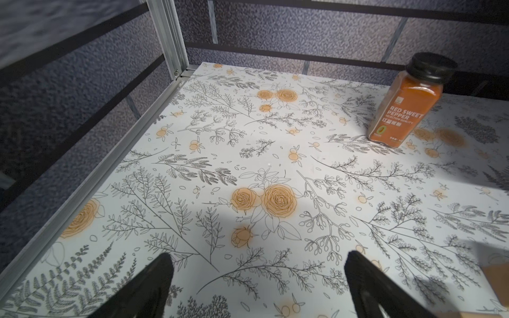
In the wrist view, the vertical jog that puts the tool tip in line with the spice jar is 5.8 cm up.
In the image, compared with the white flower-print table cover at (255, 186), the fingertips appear lower.
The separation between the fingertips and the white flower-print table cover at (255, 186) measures 12.2 cm.
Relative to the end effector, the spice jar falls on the right.
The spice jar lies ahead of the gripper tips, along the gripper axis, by 14.9 cm.
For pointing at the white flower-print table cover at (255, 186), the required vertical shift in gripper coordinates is down.
